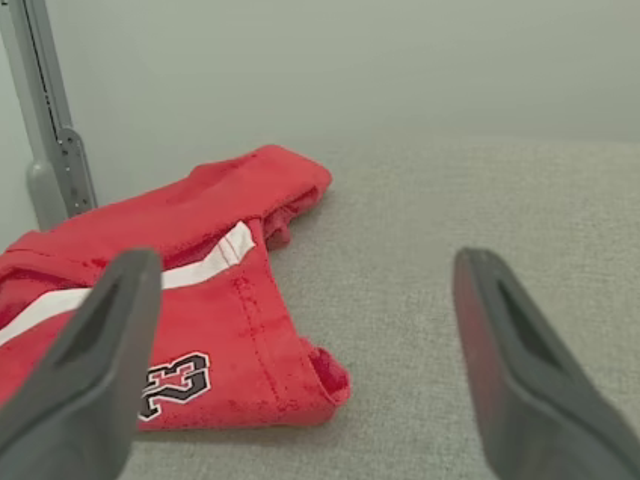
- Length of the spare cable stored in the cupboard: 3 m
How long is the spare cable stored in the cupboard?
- The spare cable is 3 m long.
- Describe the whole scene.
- A red piece of clothing with a white stripe and a black and white printed mark lies folded on a plain grey surface. Two dark, blurry gripper fingers reach in from the lower left and lower right. A pale wall stands behind, with a grey metal fitting at the upper left.
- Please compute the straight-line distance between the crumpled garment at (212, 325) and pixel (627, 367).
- About 17.9 cm.
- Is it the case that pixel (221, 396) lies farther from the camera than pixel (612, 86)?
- No.
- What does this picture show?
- It shows a red garment with a white stripe lying on a grey surface, seen between the two fingers of a gripper.
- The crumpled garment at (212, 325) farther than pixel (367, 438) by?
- About 5.2 cm.
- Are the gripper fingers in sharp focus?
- No, the gripper fingers look blurry.
